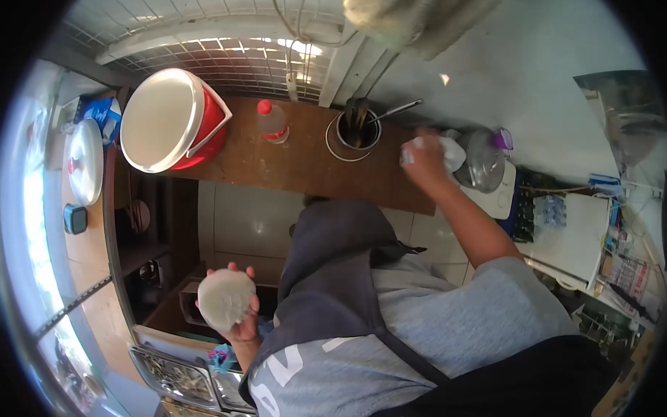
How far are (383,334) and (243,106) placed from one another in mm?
810

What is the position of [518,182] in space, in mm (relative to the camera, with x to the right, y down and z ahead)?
(1139, -183, 1021)

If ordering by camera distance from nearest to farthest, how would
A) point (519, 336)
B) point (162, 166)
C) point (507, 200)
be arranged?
1. point (519, 336)
2. point (162, 166)
3. point (507, 200)

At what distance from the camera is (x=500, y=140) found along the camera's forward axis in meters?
0.69

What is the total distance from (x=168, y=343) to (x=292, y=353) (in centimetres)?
69.6

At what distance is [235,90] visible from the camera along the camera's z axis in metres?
0.69

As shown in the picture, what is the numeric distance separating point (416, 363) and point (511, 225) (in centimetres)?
137.5

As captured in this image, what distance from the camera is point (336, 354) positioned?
0.423ft

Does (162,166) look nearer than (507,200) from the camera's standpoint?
Yes

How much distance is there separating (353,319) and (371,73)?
56.1cm

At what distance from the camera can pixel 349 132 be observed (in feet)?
2.27

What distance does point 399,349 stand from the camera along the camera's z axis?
12.5 centimetres

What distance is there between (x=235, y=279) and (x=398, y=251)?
26.3 centimetres

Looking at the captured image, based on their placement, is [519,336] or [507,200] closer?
[519,336]

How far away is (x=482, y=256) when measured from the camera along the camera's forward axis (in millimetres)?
282

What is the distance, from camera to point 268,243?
1.19 m

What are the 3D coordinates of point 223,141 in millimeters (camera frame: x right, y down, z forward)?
(-378, -232, 676)

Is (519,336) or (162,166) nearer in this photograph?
(519,336)

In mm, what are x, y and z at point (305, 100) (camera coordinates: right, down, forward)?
(-104, -400, 751)

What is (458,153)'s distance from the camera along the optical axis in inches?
20.50

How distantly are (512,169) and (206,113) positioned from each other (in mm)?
1423

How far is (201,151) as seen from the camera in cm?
66.8

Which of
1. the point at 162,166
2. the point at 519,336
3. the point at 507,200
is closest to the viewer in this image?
the point at 519,336
